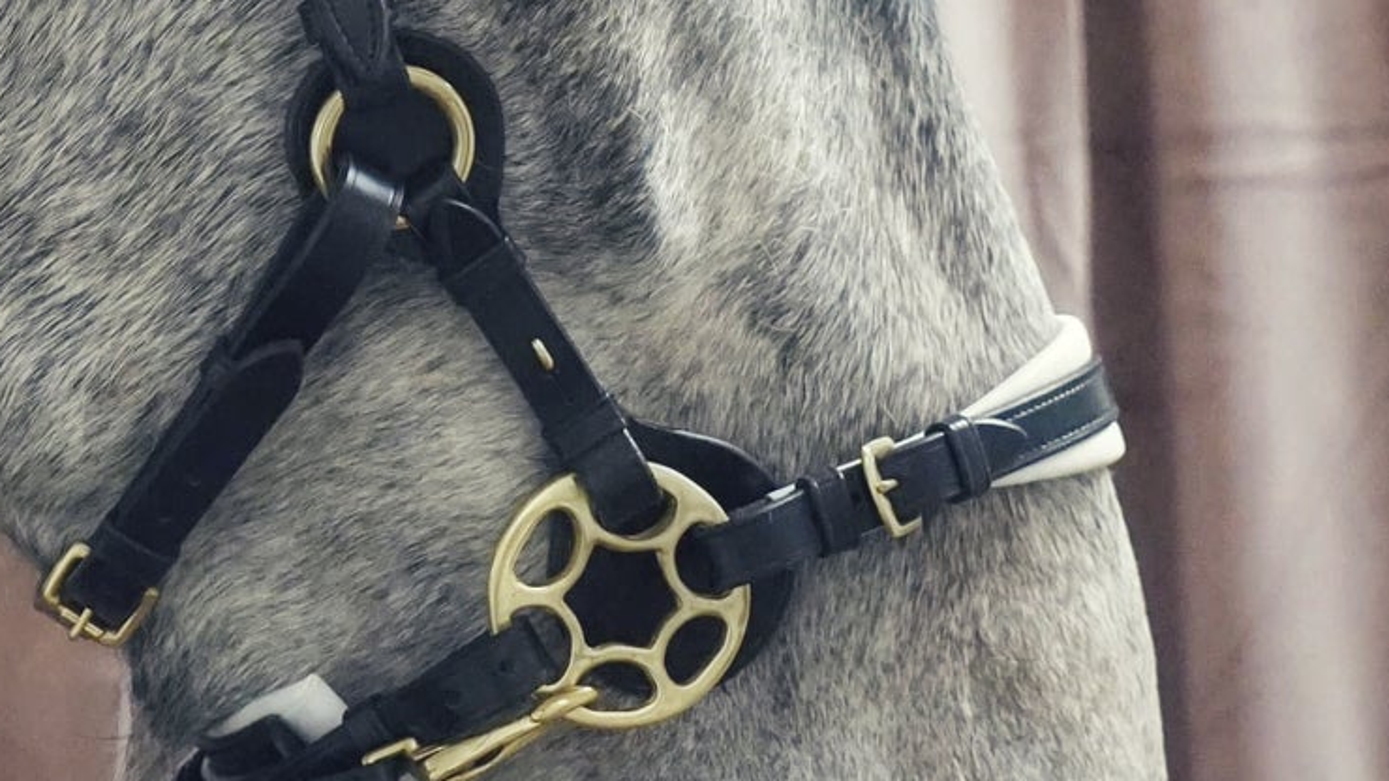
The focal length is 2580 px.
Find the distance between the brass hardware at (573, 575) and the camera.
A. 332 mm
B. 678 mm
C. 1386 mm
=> B
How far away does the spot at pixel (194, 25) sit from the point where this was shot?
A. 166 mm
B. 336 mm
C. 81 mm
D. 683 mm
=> D
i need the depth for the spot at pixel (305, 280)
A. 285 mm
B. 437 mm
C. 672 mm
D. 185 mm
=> C
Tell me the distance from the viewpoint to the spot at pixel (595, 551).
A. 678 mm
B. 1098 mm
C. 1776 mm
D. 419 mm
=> A
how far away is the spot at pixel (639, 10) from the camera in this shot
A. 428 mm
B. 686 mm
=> B
